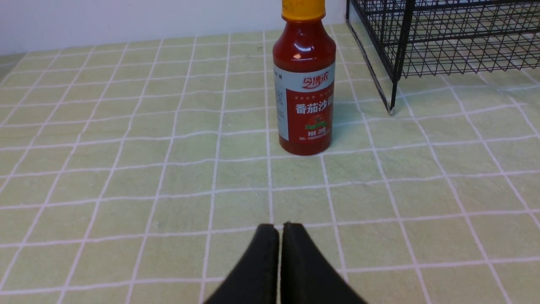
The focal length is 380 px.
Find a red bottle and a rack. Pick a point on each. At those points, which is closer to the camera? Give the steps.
Red bottle: pixel (304, 47), depth ≈ 29.0 cm
Rack: pixel (479, 47), depth ≈ 46.8 cm
Depths: 29.0 < 46.8
Answer: red bottle
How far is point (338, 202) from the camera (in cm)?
30.6
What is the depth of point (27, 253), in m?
0.289
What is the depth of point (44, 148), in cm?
38.2
